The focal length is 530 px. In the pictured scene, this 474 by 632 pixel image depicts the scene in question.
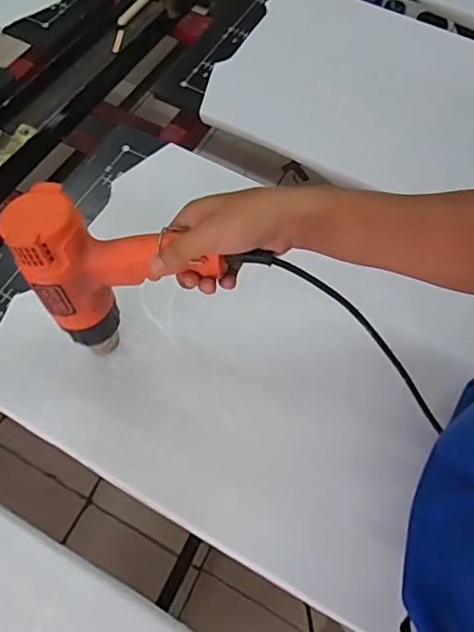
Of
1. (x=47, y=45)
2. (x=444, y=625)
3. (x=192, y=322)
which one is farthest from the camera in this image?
(x=47, y=45)

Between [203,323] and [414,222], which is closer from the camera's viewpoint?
[414,222]

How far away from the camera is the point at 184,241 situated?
41.9cm

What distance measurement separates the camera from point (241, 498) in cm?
57.7

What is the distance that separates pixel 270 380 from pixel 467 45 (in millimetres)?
739

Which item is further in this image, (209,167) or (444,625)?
(209,167)

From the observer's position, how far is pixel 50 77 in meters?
0.789

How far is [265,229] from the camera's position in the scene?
1.367 feet

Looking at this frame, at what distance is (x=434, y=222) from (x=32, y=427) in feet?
1.505

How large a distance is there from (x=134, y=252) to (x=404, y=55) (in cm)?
74.4

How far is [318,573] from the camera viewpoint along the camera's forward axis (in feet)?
1.831

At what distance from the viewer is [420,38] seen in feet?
2.936

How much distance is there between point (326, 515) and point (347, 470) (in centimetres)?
5.0

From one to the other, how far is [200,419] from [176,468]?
52mm

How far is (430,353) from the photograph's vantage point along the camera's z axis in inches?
25.17

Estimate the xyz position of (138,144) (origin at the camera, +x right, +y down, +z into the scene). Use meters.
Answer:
(-0.147, -0.258, 0.760)

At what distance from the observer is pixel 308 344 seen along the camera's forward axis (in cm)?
64.5

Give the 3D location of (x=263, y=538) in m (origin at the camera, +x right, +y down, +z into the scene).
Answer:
(0.028, 0.208, 0.566)

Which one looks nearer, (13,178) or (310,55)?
(13,178)

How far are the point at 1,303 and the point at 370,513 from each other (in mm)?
474

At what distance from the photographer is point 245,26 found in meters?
0.884

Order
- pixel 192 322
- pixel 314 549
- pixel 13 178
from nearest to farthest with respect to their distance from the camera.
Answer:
pixel 314 549 → pixel 192 322 → pixel 13 178

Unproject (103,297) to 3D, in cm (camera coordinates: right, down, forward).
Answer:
(-12.7, -2.2, 51.5)
